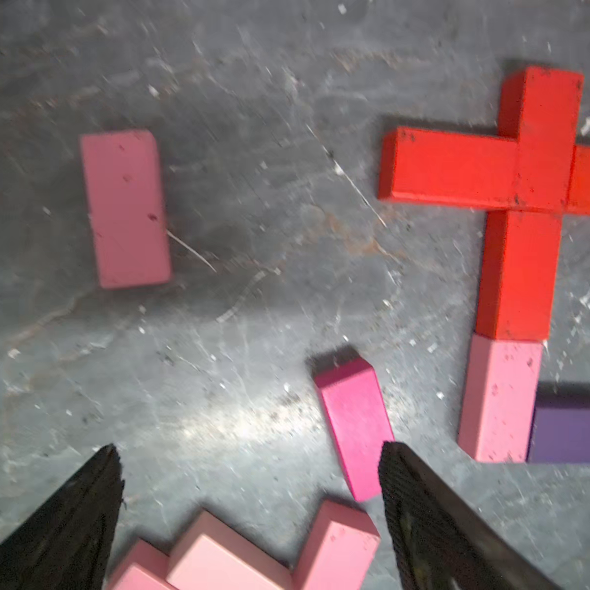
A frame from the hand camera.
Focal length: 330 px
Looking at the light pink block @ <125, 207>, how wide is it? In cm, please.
Close to 3.1 cm.
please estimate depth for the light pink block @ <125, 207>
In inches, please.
I'd say 5.5 in.
